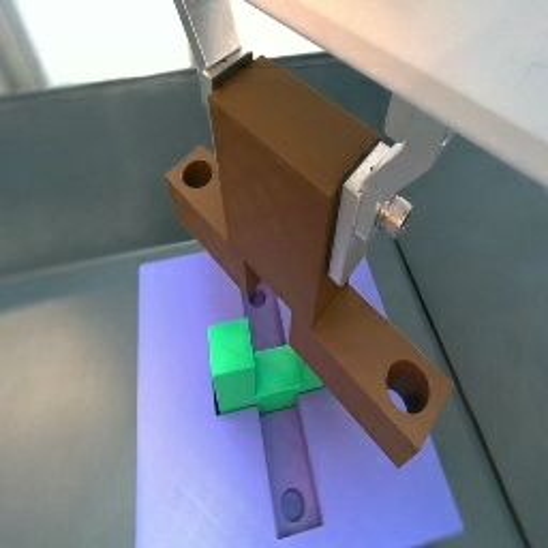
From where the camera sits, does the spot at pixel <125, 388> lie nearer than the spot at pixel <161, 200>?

yes

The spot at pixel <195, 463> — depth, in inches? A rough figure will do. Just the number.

10

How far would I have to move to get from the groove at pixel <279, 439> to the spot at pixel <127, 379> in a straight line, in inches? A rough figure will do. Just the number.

6

